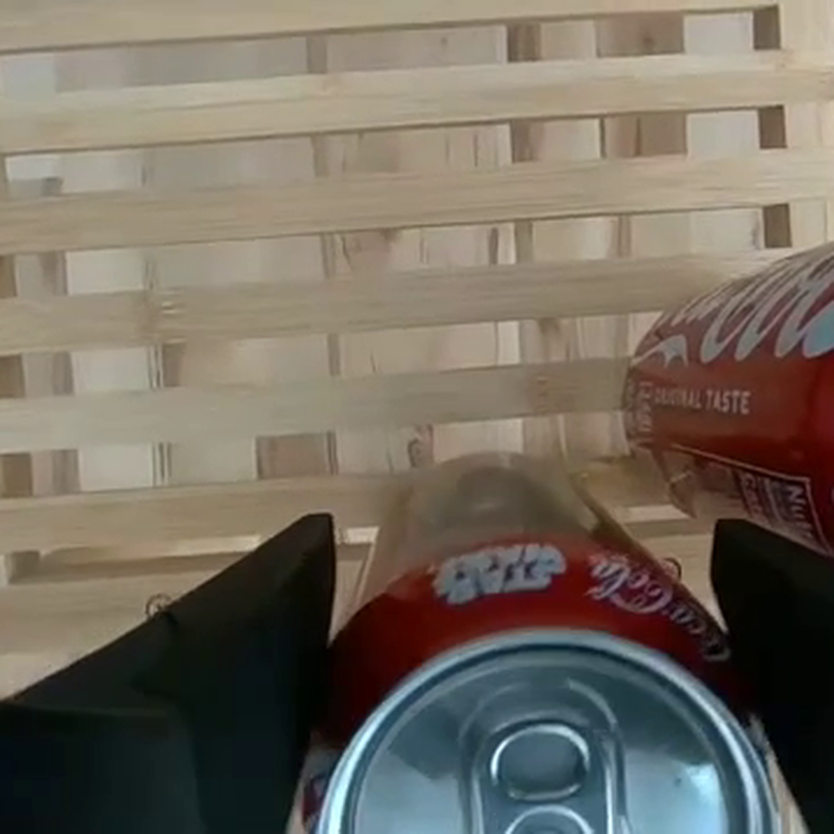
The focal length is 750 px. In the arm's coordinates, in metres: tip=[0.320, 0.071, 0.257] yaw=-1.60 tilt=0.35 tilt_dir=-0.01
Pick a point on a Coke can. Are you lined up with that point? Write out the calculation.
Coke can: pixel (538, 693)
Where the gripper would land: (545, 544)
Gap right in the image ≈ -0.003 m
Gap up in the image ≈ -0.012 m
Image right, in the arm's axes = (cos(yaw), sin(yaw)) = (cos(-1.60), sin(-1.60)) = (-0.029, -1.000)
Image up, in the arm's axes = (-sin(yaw), cos(yaw)) = (1.000, -0.029)
Move = gap right × image right + gap up × image up = -0.003 × (-0.029, -1.000) + (-0.012) × (1.000, -0.029) = (-0.012, 0.003) m
New position = tip + move = (0.320, 0.071) + (-0.012, 0.003) = (0.308, 0.074) m
Distance to move = √((-0.012)² + 0.003²) = 0.012 m
Lined up (within 0.02 m)? 0.012 < 0.02, so yes
